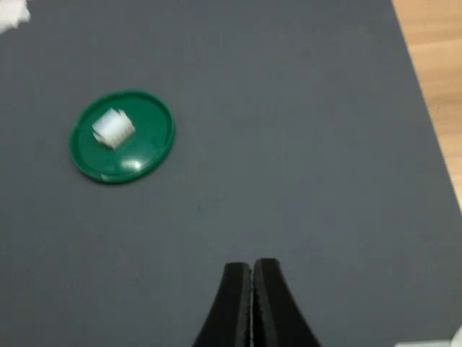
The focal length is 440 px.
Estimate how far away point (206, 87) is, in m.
0.389
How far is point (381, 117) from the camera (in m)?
0.352
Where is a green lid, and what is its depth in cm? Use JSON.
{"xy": [123, 164], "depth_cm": 35.7}
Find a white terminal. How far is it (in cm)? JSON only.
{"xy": [112, 128], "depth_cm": 35.8}
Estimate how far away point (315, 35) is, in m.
0.402
